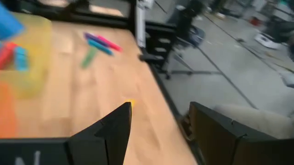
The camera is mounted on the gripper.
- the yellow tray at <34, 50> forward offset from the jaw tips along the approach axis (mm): 249
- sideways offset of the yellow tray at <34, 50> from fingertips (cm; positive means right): -27.4
